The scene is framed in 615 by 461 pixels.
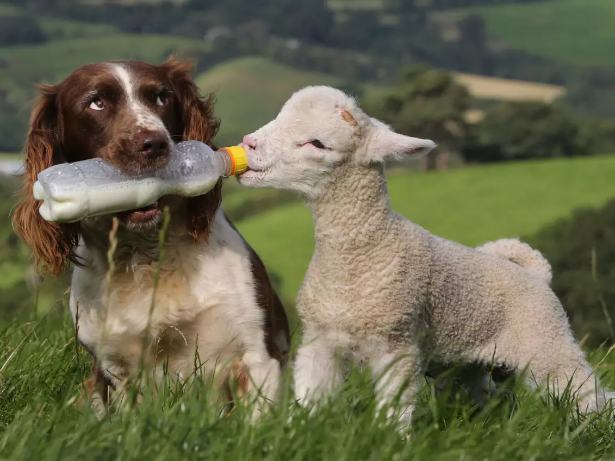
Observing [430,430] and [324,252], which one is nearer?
[430,430]

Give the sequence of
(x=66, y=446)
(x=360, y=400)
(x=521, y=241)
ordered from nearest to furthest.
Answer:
(x=66, y=446) → (x=360, y=400) → (x=521, y=241)

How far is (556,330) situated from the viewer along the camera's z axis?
4357 mm

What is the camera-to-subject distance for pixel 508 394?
4007 millimetres

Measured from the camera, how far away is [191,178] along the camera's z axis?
4.27 m

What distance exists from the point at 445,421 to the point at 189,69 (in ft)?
8.49

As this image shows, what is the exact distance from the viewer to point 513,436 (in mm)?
3199

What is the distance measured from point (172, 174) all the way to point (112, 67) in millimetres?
761

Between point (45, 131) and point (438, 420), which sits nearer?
point (438, 420)

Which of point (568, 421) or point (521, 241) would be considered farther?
point (521, 241)

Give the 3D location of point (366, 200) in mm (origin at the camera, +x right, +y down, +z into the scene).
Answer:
(277, -140, 3995)

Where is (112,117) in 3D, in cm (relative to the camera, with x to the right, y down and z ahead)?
(-102, -59, 444)

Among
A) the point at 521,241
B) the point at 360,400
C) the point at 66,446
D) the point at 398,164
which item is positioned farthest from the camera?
the point at 521,241

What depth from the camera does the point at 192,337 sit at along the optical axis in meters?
4.61

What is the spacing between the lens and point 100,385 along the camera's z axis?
15.2ft

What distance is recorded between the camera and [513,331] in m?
4.33

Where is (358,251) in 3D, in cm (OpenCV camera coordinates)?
(24, 10, 399)

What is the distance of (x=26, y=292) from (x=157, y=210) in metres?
43.7

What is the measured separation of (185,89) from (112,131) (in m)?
0.71

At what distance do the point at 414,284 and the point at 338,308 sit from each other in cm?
37

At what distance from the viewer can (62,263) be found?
462 centimetres

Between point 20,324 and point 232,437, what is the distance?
11.4 ft

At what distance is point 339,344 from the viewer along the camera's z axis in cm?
397
